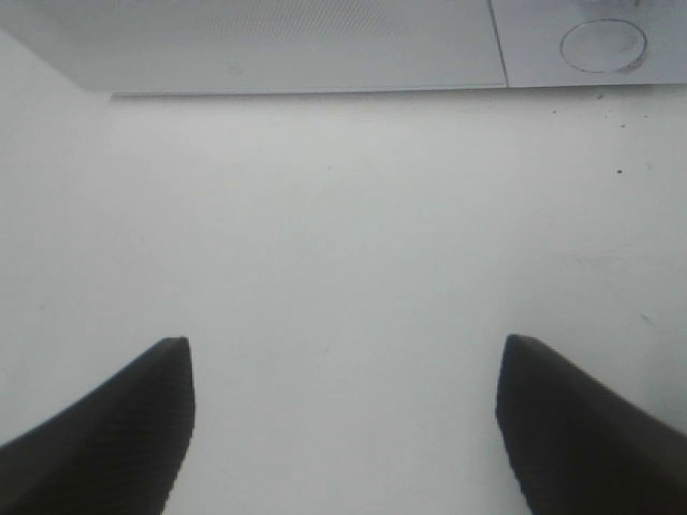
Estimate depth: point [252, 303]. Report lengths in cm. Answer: It's about 32.8 cm away.
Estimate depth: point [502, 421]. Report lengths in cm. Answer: It's about 11.9 cm away.
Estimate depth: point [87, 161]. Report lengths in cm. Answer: It's about 43.6 cm away.
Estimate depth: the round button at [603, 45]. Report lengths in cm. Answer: It's about 25.5 cm away.
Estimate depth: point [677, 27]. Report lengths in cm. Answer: It's about 23.3 cm away.
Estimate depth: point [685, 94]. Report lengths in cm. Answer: It's about 28.2 cm away.
